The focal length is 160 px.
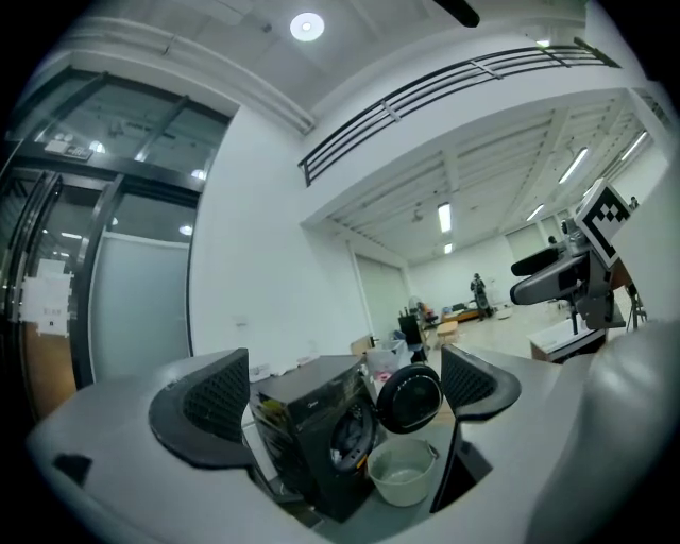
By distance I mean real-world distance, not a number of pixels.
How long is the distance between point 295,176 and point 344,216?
103.0 centimetres

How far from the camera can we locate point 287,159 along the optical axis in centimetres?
226.3

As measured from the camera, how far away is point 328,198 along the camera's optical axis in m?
1.777

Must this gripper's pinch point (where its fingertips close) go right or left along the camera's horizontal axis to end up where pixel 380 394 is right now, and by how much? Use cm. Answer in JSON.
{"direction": "right", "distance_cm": 20.9}

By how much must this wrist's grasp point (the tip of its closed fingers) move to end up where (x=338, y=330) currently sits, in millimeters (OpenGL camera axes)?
(-84, -717, -1885)

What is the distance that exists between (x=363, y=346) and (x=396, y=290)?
3.016 metres

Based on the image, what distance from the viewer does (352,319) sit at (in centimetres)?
230.3

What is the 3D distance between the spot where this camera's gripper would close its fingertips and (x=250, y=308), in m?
1.385

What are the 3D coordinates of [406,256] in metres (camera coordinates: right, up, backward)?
(2.225, 0.534, -5.520)

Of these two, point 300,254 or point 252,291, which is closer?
point 252,291

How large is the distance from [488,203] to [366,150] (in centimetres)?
315.4

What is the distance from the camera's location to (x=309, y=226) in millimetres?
2180

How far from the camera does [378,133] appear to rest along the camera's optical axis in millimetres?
1412

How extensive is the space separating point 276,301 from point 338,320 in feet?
3.002

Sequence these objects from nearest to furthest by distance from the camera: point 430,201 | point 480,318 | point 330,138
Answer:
point 330,138
point 430,201
point 480,318

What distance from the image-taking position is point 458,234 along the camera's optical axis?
4.099 meters

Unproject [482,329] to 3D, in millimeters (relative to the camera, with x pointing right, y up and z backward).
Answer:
(3740, -1583, -3393)

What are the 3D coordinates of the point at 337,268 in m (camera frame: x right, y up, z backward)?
(-0.106, 0.048, -2.430)

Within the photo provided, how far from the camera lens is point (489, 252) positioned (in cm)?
456.6

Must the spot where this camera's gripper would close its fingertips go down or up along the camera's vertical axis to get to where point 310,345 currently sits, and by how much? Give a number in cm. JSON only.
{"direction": "down", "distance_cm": 50.3}

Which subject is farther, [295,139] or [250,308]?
[295,139]

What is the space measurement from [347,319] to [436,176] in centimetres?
241.6

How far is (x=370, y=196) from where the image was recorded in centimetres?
219.9

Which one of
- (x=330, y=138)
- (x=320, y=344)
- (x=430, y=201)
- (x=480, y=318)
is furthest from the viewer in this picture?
(x=480, y=318)

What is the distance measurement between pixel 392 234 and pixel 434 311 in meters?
3.919

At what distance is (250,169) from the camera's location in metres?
1.597

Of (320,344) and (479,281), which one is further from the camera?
(479,281)
